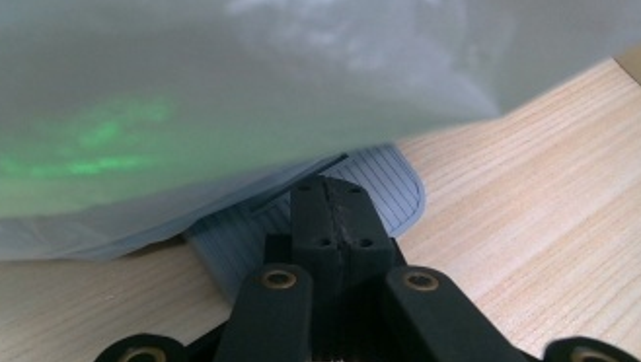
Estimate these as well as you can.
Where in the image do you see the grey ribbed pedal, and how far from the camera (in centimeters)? x=384, y=189, 13 cm
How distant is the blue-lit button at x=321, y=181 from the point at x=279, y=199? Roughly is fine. Can't see any blue-lit button
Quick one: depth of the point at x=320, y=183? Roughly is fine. Roughly 11 cm
